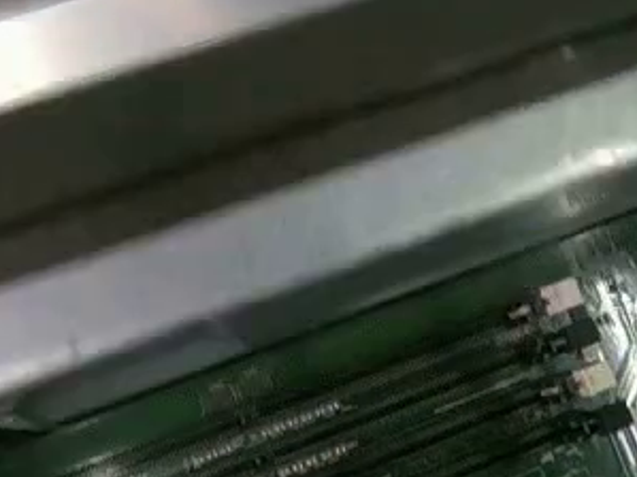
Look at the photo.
<question>Tell me the distance from the viewpoint to the spot at pixel 501,322. Use cm.</question>
<answer>approx. 20.7 cm</answer>
<question>Tell me the distance from the viewpoint to the spot at pixel 635,471. Use cm.</question>
<answer>approx. 20.3 cm</answer>
<question>Tell me the distance from the viewpoint to the spot at pixel 405,407. Use cm.</question>
<answer>approx. 20.4 cm</answer>
<question>Tell me the distance from the viewpoint to the spot at pixel 444,335. Use cm.</question>
<answer>approx. 20.8 cm</answer>
<question>Tell me the distance from the viewpoint to the spot at pixel 346,403. Use cm.</question>
<answer>approx. 20.5 cm</answer>
<question>Tell me the distance from the viewpoint to the spot at pixel 162,418. Use cm.</question>
<answer>approx. 20.6 cm</answer>
<question>Could you estimate how far the spot at pixel 269,377 is from the camera, in cm?</question>
<answer>approx. 20.7 cm</answer>
<question>What is the true 3D distance from the spot at pixel 405,407 to the spot at pixel 444,335, in cm?</question>
<answer>approx. 2.0 cm</answer>
